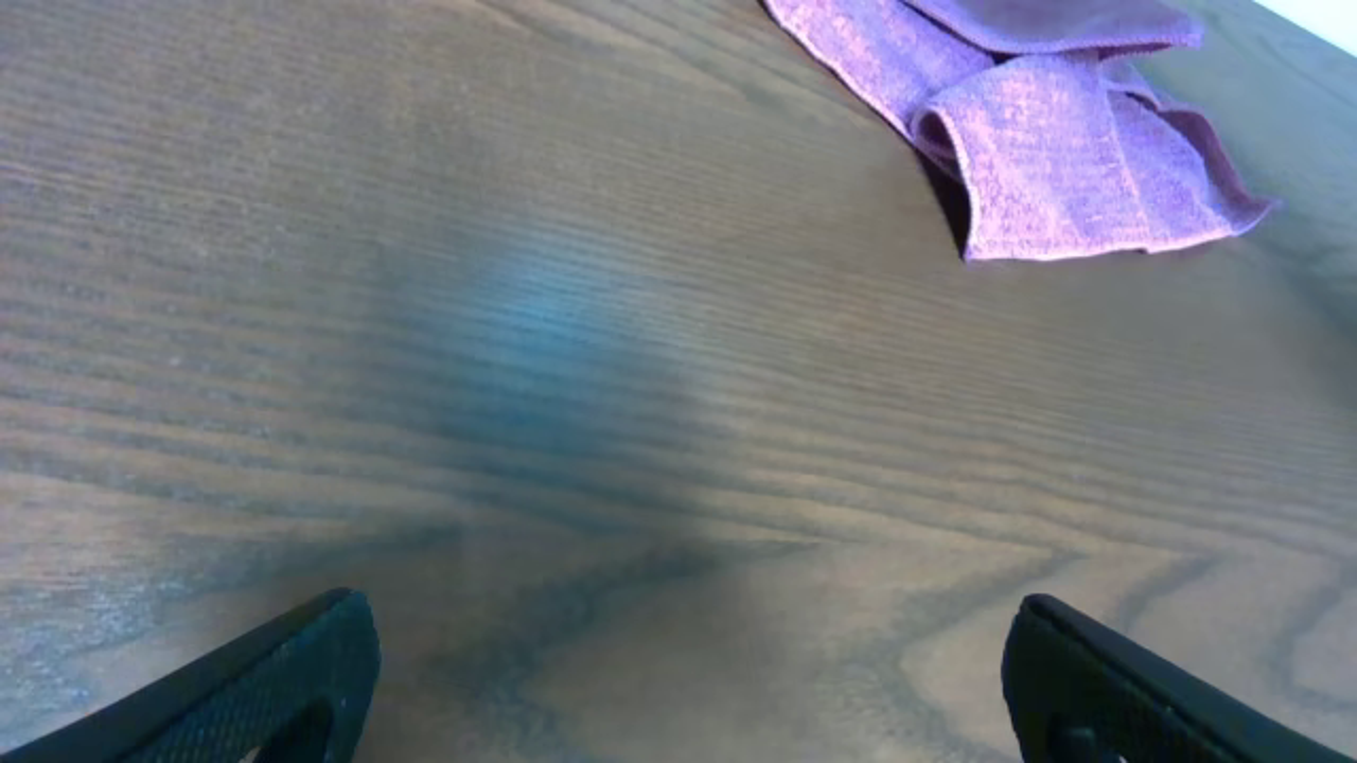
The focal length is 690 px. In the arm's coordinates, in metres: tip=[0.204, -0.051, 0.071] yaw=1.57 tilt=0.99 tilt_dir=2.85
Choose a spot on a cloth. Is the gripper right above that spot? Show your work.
Cloth: pixel (1001, 81)
Spot straight below the gripper: (536, 670)
Gap right in the image ≈ 0.186 m
Gap up in the image ≈ 0.260 m
Image right, in the arm's axes = (cos(yaw), sin(yaw)) = (cos(1.57), sin(1.57)) = (0.001, 1.000)
Image up, in the arm's axes = (-sin(yaw), cos(yaw)) = (-1.000, 0.001)
Move = gap right × image right + gap up × image up = 0.186 × (0.001, 1.000) + 0.260 × (-1.000, 0.001) = (-0.260, 0.186) m
Goal = tip + move = (0.204, -0.051) + (-0.260, 0.186) = (-0.056, 0.135) m
Distance to move = √((-0.260)² + 0.186²) = 0.320 m
Lined up (within 0.02 m)? 0.320 ≥ 0.02, so no
